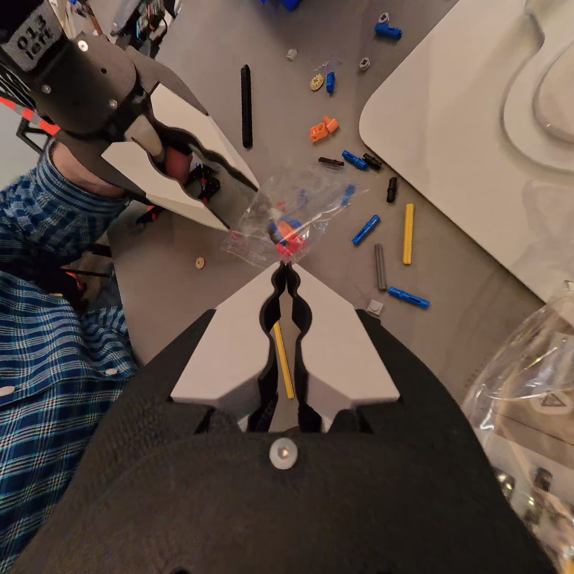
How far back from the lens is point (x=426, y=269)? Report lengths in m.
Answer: 0.150 metres
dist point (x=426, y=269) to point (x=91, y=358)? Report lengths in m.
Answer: 0.337 metres
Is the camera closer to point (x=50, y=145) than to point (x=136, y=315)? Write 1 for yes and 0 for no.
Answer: 1
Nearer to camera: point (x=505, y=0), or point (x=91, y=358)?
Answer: point (x=505, y=0)
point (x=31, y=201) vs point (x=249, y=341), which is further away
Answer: point (x=31, y=201)
